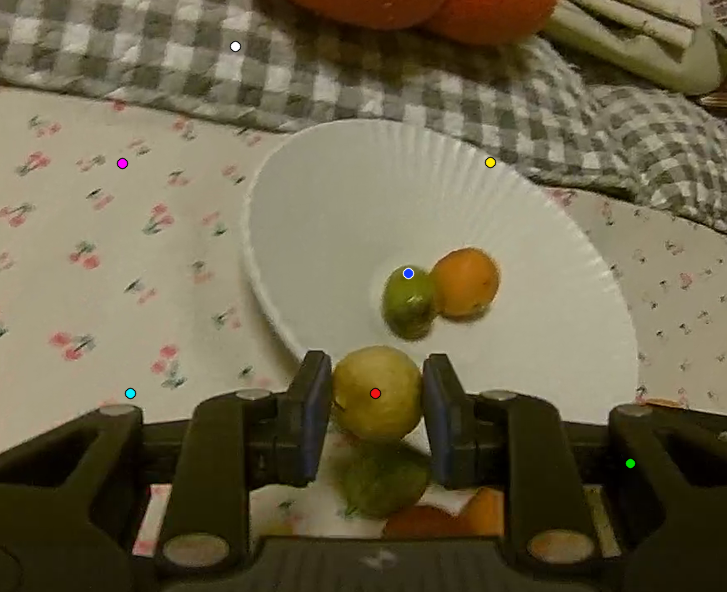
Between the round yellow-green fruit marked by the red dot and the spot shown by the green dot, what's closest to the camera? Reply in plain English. The spot shown by the green dot is nearer.
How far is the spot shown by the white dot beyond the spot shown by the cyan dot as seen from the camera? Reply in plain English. Around 4.2 in deeper.
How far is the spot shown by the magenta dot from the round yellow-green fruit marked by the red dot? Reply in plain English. They're about 8.4 in apart.
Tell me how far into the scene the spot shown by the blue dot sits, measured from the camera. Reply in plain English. It's 11.6 in away.
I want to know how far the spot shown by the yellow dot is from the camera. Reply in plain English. Close to 14.1 in.
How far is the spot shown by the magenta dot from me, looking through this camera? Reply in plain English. 11.8 in, roughly.
